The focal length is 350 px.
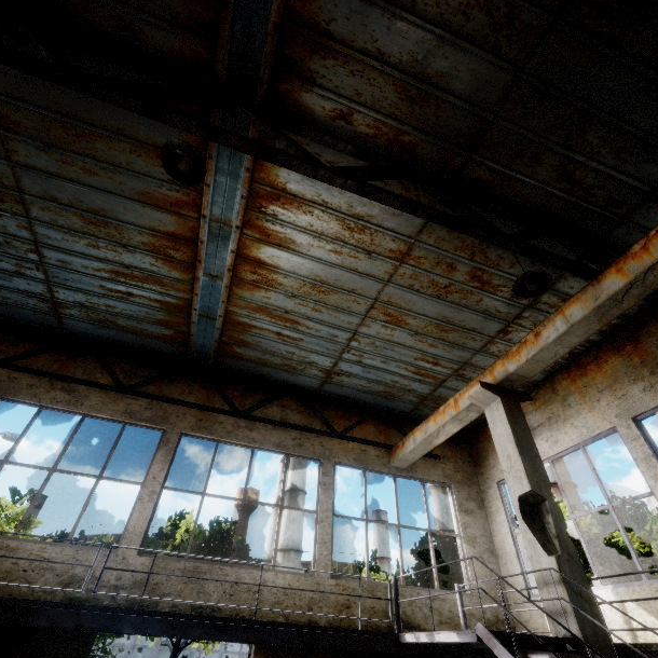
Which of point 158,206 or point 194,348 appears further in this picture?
point 194,348

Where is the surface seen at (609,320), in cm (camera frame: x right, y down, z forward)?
(443, -13, 553)

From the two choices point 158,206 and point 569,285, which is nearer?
point 158,206

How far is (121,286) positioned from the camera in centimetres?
789

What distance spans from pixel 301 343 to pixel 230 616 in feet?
19.2

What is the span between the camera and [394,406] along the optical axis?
36.2 ft

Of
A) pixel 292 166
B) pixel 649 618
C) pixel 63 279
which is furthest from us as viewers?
pixel 63 279

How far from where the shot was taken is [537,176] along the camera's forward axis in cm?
569

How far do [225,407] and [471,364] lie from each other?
674cm

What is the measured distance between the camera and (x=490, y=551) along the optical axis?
9.44 m

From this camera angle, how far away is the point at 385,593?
7934mm

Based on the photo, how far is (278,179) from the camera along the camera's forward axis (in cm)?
597

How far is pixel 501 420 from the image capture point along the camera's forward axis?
258 inches

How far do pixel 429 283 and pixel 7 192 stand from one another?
27.4 feet

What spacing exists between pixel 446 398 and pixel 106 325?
9.74 metres

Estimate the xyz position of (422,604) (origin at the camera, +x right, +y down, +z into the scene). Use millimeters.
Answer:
(2139, 6337, 8061)

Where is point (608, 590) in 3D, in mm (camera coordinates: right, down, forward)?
(5420, 5069, 6862)

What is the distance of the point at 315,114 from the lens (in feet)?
17.1

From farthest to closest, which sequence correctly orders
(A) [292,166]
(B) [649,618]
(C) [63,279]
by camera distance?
(C) [63,279], (B) [649,618], (A) [292,166]

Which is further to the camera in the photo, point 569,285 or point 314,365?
point 314,365

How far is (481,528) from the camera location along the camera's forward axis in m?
9.80

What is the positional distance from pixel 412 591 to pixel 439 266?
7.47 metres

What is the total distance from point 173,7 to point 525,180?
5.71m
